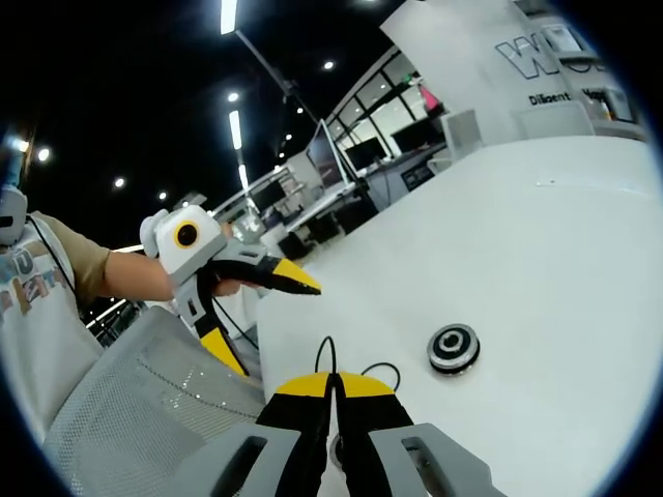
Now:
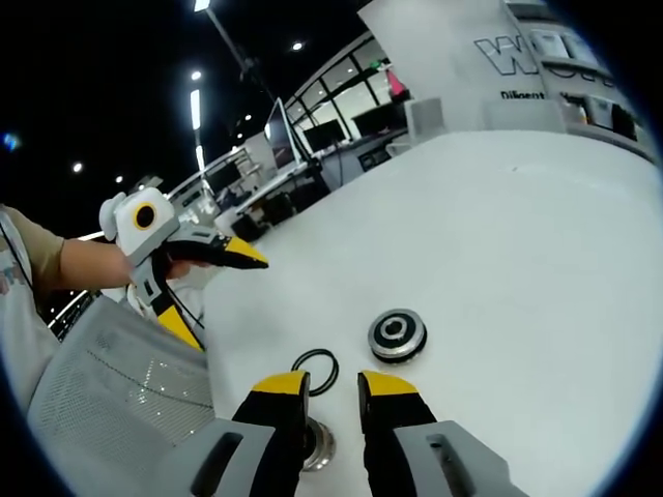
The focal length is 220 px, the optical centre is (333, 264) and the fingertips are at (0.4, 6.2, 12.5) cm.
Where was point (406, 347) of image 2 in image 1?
[461, 359]
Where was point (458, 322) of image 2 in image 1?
[507, 336]
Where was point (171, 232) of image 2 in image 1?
[217, 251]
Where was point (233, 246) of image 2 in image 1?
[282, 270]
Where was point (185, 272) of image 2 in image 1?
[234, 290]
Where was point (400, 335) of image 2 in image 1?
[456, 348]
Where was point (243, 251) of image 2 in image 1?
[293, 275]
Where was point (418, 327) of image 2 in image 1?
[472, 341]
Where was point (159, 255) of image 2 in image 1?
[204, 273]
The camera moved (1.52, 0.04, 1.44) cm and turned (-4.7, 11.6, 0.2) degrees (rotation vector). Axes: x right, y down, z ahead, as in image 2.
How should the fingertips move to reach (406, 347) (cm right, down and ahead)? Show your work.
In image 1: (461, 359)
Lens distortion: too large to triangulate
Depth ≈ 13.2 cm
Right of the camera ≈ 4.8 cm
Down from the camera ≈ 5.4 cm
From the fingertips = (right, down, depth) - fingertips = (4.8, 5.4, 13.2) - (0.4, 6.2, 12.5) = (4.4, -0.8, 0.7) cm
Between the fingers? maybe
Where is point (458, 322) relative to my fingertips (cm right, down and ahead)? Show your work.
In image 1: (507, 336)
Lens distortion: too large to triangulate
Depth ≈ 14.4 cm
Right of the camera ≈ 9.5 cm
Down from the camera ≈ 4.4 cm
From the fingertips = (right, down, depth) - fingertips = (9.5, 4.4, 14.4) - (0.4, 6.2, 12.5) = (9.1, -1.8, 1.9) cm
Between the fingers? no
